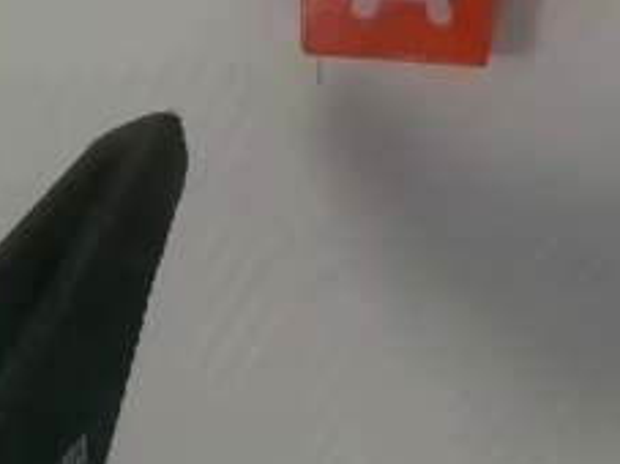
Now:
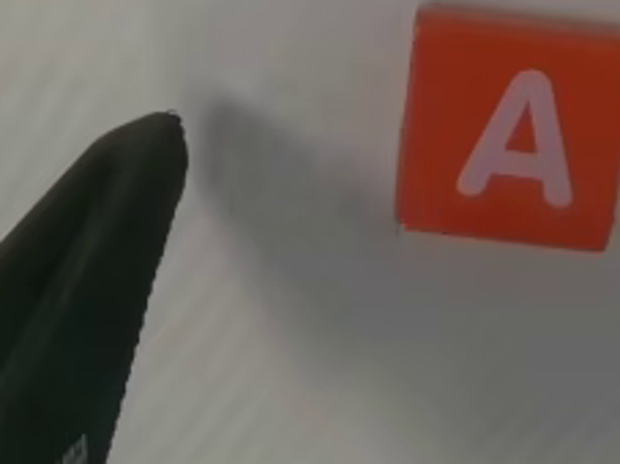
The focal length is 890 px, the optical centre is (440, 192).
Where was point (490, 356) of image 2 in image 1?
[408, 186]
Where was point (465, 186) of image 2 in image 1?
[359, 10]
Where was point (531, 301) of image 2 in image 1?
[440, 133]
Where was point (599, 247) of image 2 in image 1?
[481, 61]
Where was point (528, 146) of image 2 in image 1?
out of view
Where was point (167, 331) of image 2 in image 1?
hidden
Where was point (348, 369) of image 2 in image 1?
[284, 205]
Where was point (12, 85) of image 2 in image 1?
out of view
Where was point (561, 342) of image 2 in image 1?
[470, 171]
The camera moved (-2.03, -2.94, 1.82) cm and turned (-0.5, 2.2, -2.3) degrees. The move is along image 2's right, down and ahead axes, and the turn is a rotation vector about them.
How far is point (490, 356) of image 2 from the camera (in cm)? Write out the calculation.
Match in image 1: (408, 186)
Lens distortion: small
With the camera's turn undone = (408, 186) rotated by (0.5, -2.2, 2.3) degrees = (374, 176)
Disparity in y = 176 - 356 = -180 px
Pixels from centre = 176 - 192 = -16 px
Depth = (focal length * move down - pixels from centre * move ahead) / disparity = (890 * (-2.94) - (-16) * 1.82) / (-180) = (-2616.6 - (-29.12)) / (-180) = -2587.48 / (-180) = 14.4 cm
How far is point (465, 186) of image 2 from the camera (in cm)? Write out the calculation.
Match in image 1: (359, 10)
Lens distortion: small
With the camera's turn undone = (359, 10) rotated by (0.5, -2.2, 2.3) degrees = (332, -3)
Disparity in y = -3 - 186 = -189 px
Pixels from centre = -3 - 192 = -195 px
Depth = (focal length * move down - pixels from centre * move ahead) / disparity = (890 * (-2.94) - (-195) * 1.82) / (-189) = (-2616.6 - (-354.9)) / (-189) = -2261.7 / (-189) = 12.0 cm
